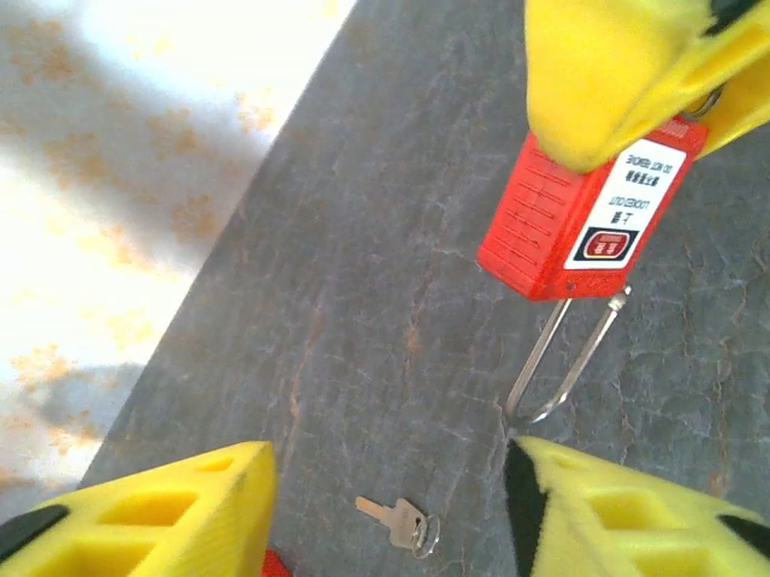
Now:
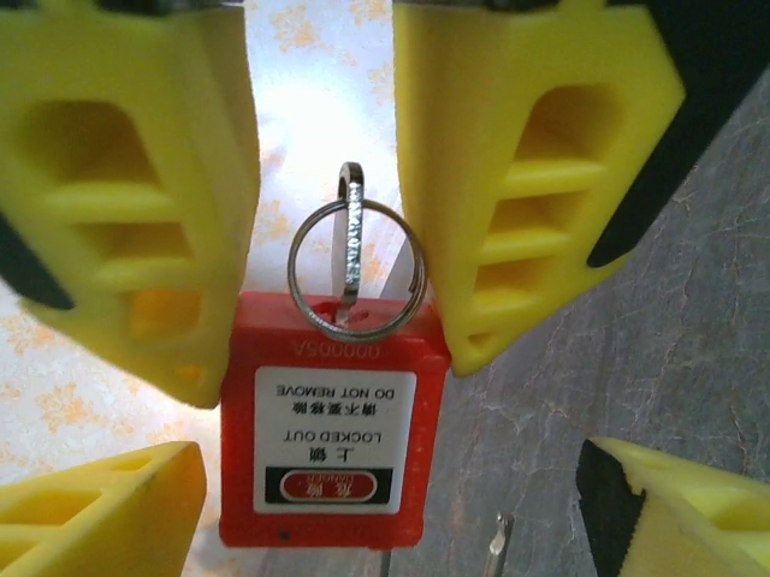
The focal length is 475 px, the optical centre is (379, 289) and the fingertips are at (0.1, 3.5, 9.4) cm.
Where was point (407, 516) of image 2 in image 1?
[628, 269]
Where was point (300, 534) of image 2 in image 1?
[577, 285]
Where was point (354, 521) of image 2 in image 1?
[604, 273]
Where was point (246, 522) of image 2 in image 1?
[554, 276]
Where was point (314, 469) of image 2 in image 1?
[608, 230]
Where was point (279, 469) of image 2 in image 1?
[594, 229]
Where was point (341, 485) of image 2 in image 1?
[612, 244]
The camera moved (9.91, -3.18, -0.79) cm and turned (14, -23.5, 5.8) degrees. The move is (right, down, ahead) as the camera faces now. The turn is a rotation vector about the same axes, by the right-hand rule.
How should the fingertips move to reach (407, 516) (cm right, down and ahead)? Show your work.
In image 1: (628, 269)
Lens distortion: small
With the camera's turn undone = (628, 269) rotated by (-14, 23.5, -5.8) degrees = (979, 355)
Shift in x = 979 - 407 = 572 px
Pixels from centre = 979 - 379 = 600 px
Depth = (focal length * move right - pixels from centre * move ahead) / shift = (475 * 9.91 - 600 * (-0.79)) / 572 = (4707.25 - (-474)) / 572 = 5181.25 / 572 = 9.1 cm
Right of the camera = (x - centre x) * depth / focal length = (407 - 379) * 9.1 / 475 = 0.5 cm
Down from the camera = (y - centre y) * depth / focal length = (516 - 289) * 9.1 / 475 = 4.3 cm
From the fingertips = (right, down, depth) - fingertips = (0.5, 4.3, 9.1) - (0.1, 3.5, 9.4) = (0.4, 0.8, -0.3) cm
If I closed now, would that point be between the fingertips? yes
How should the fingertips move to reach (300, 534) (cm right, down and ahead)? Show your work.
In image 1: (577, 285)
Lens distortion: small
With the camera's turn undone = (577, 285) rotated by (-14, 23.5, -5.8) degrees = (890, 383)
Shift in x = 890 - 300 = 590 px
Pixels from centre = 890 - 379 = 511 px
Depth = (focal length * move right - pixels from centre * move ahead) / shift = (475 * 9.91 - 511 * (-0.79)) / 590 = (4707.25 - (-403.69)) / 590 = 5110.94 / 590 = 8.7 cm
Right of the camera = (x - centre x) * depth / focal length = (300 - 379) * 8.7 / 475 = -1.4 cm
Down from the camera = (y - centre y) * depth / focal length = (534 - 289) * 8.7 / 475 = 4.5 cm
From the fingertips = (right, down, depth) - fingertips = (-1.4, 4.5, 8.7) - (0.1, 3.5, 9.4) = (-1.5, 1.0, -0.7) cm
If I closed now, would that point be between the fingertips? yes
